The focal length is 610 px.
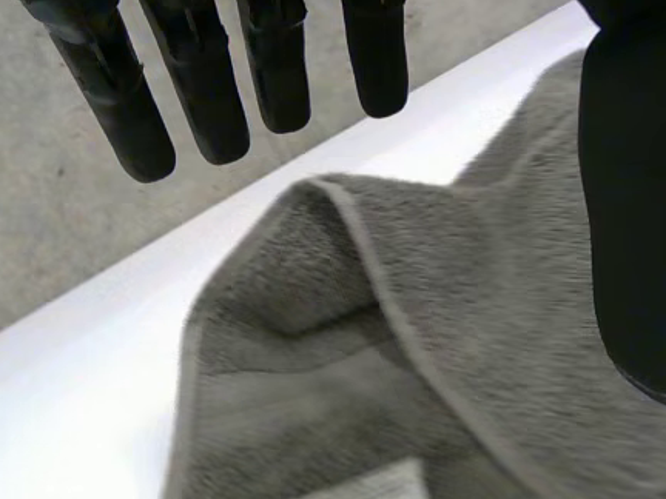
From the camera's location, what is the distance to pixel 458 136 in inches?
20.01

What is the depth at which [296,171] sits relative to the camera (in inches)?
25.07

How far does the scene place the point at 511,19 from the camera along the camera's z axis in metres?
0.786

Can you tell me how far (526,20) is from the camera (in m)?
0.796

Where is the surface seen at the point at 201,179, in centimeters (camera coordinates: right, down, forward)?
(-13.7, -7.3, 65.0)

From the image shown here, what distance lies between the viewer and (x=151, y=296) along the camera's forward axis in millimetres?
484

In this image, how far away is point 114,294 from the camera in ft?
1.731

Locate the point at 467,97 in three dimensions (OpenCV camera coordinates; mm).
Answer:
(134, -150, 600)

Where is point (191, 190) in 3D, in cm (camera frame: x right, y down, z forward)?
(-14.6, -6.1, 64.7)

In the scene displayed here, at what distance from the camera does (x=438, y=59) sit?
74.9 cm

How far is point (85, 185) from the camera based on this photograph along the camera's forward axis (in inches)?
23.76

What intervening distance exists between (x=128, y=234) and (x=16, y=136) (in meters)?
0.131

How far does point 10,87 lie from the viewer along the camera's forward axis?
1.851 ft

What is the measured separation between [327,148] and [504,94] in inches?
7.84
